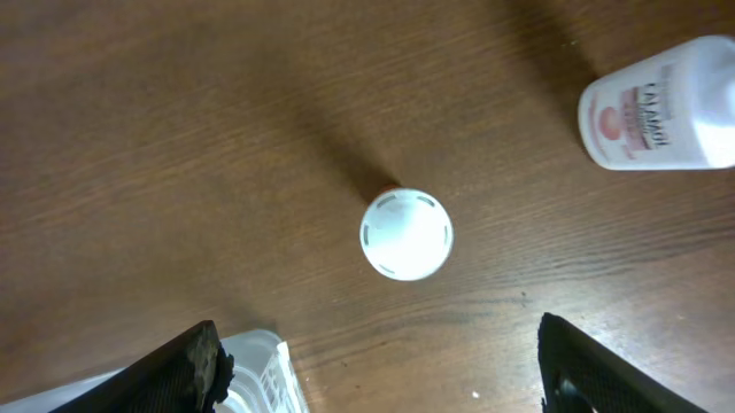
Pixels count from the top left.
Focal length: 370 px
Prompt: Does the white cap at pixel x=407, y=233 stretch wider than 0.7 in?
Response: Yes

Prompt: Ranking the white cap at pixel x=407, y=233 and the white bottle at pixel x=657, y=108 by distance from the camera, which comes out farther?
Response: The white bottle

